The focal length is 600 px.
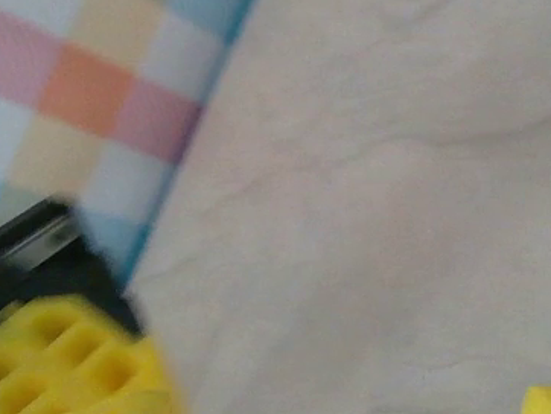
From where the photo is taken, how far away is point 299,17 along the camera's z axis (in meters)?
0.627

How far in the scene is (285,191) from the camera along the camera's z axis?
0.550 m

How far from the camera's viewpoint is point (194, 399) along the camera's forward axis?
0.565m

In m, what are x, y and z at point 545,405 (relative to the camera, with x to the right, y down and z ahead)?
(0.037, 0.027, 0.079)

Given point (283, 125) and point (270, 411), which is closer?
point (270, 411)

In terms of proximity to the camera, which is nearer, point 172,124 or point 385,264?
point 385,264

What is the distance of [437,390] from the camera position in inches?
14.14

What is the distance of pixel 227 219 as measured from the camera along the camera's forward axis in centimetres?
61.4

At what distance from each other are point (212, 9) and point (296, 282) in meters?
0.428

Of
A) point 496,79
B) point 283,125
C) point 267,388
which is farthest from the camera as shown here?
point 283,125

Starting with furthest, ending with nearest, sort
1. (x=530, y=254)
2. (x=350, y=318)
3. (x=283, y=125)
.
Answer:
(x=283, y=125)
(x=350, y=318)
(x=530, y=254)

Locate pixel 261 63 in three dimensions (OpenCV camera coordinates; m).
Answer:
(-0.015, -0.158, 0.660)

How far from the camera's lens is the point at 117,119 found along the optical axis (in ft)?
2.473

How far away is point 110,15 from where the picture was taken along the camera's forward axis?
2.344 ft

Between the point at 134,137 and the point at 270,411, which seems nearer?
the point at 270,411

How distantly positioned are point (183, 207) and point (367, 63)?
0.960 feet

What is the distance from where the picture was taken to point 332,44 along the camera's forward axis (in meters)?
0.561

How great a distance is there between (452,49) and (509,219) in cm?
14.9

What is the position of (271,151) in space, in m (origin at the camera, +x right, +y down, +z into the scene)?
(-0.003, -0.054, 0.587)

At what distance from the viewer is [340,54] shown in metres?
0.547

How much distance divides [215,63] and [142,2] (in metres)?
0.118

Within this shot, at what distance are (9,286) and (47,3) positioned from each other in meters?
0.578

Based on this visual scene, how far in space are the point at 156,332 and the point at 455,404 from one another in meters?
0.391
